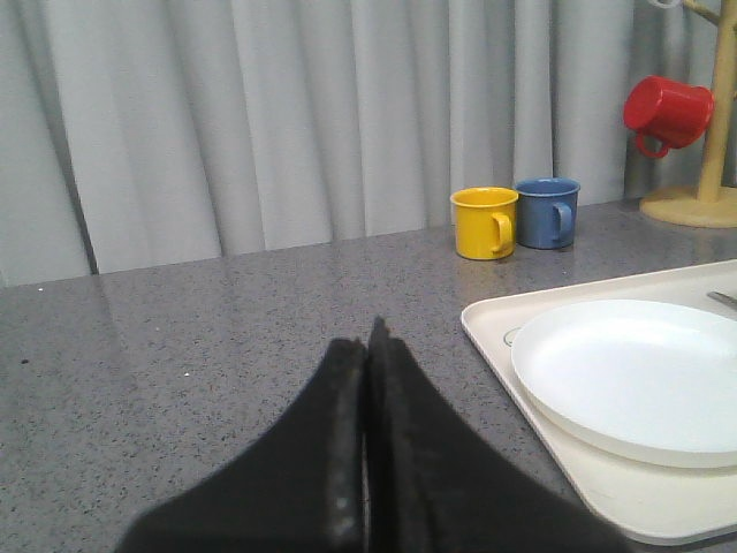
1. the point at (521, 179) or the point at (1, 360) nearer to camera
point at (1, 360)
2. the point at (189, 432) or the point at (352, 320) nearer to camera
point at (189, 432)
3. the point at (669, 441) or the point at (384, 53) nearer to camera
point at (669, 441)
4. Is the point at (669, 106) less than 100 centimeters away from where the picture was taken?
Yes.
